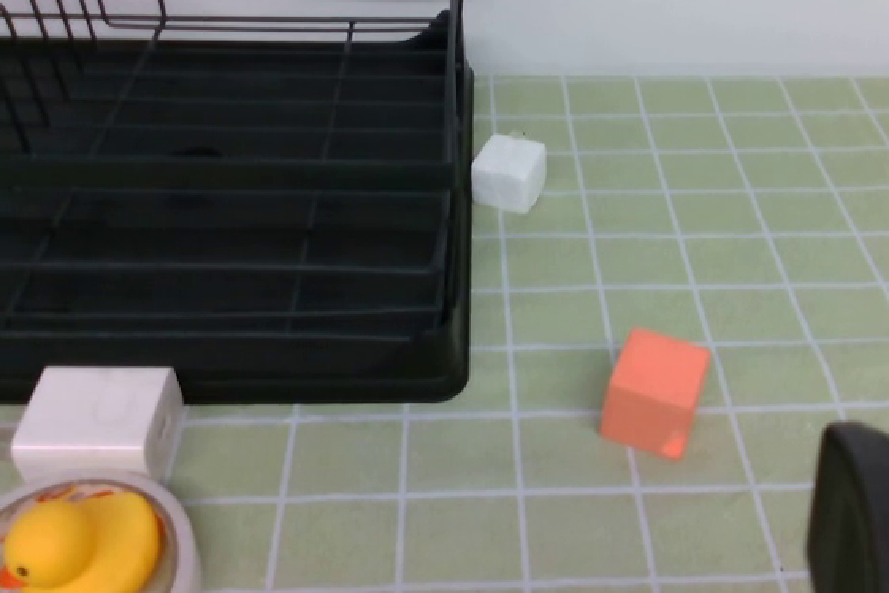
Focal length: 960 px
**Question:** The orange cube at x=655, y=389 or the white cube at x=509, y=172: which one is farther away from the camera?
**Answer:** The white cube.

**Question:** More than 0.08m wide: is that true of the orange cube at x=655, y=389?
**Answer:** Nope.

